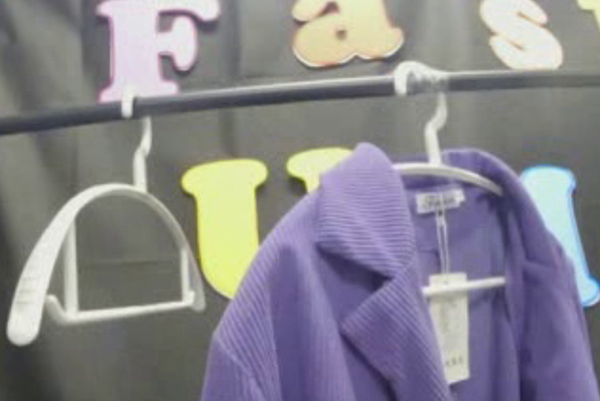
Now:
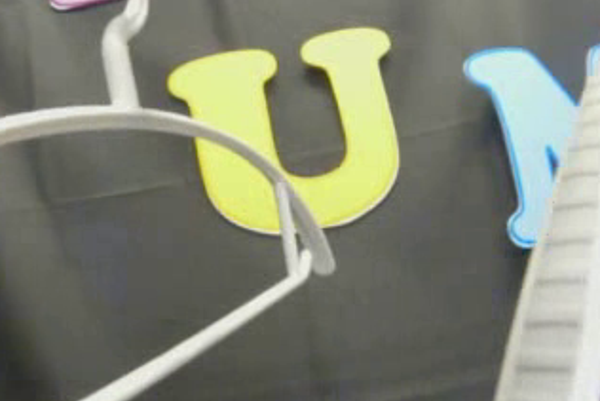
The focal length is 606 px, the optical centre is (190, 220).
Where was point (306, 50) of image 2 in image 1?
[292, 163]
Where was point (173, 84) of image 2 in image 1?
[186, 182]
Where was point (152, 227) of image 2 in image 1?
[155, 290]
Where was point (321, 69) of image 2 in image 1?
[301, 179]
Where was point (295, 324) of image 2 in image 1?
hidden
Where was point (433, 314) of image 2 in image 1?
hidden
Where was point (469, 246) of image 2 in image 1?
hidden
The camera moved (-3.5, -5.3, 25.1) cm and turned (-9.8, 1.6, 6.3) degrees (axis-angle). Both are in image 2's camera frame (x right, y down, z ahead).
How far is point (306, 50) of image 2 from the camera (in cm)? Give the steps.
Same point in image 1: (292, 163)
Lens distortion: too large to triangulate
Depth by eye ≈ 85.0 cm
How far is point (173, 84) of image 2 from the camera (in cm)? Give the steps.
Same point in image 1: (186, 182)
Lens distortion: too large to triangulate
Depth by eye ≈ 88.6 cm
